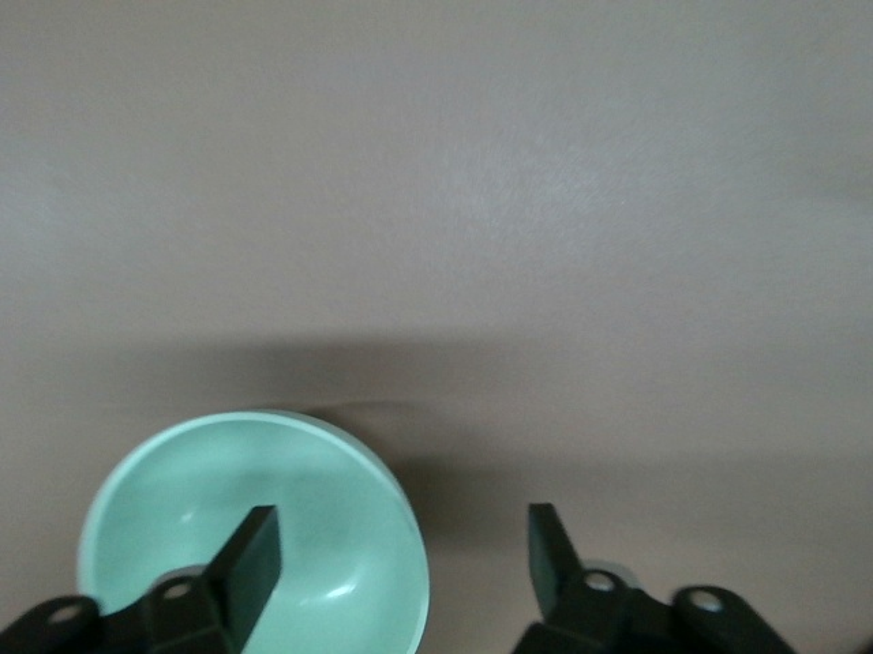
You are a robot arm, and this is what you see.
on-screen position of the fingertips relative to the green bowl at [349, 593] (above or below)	above
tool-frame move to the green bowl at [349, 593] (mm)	left: 30, down: 71, forward: 70
